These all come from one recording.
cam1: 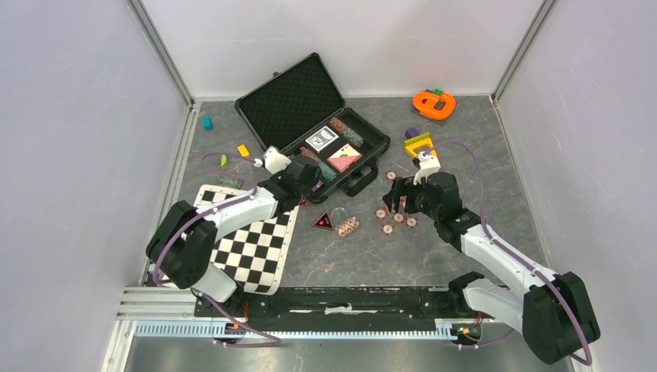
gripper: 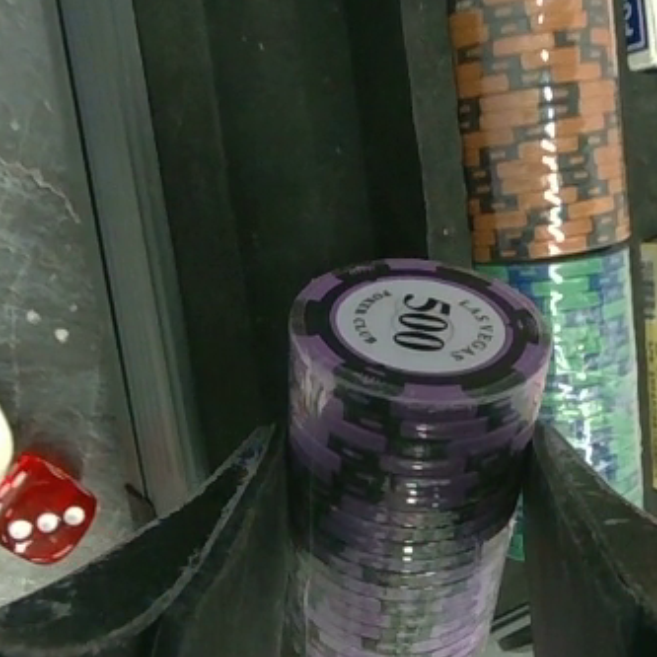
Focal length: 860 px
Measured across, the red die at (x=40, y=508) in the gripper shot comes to 2.0 cm.
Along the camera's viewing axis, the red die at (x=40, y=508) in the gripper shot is 17.6 cm out.
